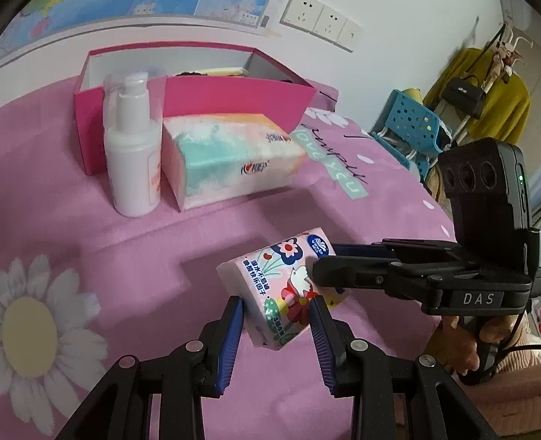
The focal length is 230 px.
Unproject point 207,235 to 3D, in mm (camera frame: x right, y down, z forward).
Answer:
(-52, 12, 185)

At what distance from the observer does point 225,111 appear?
9.19 inches

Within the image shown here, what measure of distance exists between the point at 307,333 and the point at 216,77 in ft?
0.789

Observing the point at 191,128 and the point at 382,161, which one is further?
the point at 382,161

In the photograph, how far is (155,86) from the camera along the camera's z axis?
0.117 meters

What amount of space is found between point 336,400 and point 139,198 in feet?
0.703

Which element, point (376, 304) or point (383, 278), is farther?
point (376, 304)

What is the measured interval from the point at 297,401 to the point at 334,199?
227 mm

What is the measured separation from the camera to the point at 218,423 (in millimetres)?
96

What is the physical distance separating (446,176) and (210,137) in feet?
0.664

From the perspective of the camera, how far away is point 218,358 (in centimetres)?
6.9

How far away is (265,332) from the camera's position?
4.33 inches

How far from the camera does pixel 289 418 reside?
10.9cm

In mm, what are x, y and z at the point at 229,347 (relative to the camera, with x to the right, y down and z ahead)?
(-17, 50, 80)

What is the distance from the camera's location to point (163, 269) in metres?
0.153

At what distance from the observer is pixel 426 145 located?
68.1 centimetres

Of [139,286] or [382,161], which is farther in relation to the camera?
[382,161]

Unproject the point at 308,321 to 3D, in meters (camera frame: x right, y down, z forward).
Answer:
(0.021, 0.056, 0.118)

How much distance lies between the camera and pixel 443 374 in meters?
0.048

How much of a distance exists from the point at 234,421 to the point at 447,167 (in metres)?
0.245

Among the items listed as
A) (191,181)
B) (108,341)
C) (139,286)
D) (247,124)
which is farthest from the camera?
(247,124)

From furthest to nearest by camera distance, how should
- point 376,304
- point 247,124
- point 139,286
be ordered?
point 247,124 → point 376,304 → point 139,286

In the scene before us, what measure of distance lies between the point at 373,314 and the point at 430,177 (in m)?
1.080
